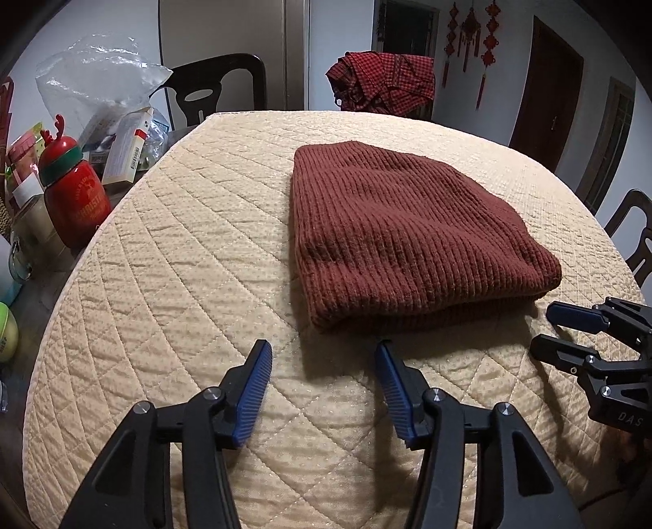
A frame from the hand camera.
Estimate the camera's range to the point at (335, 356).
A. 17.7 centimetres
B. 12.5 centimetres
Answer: B
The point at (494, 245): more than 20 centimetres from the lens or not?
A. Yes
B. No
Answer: B
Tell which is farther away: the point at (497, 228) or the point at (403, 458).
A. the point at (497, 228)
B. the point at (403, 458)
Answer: A
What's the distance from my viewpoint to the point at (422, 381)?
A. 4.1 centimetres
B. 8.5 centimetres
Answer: B
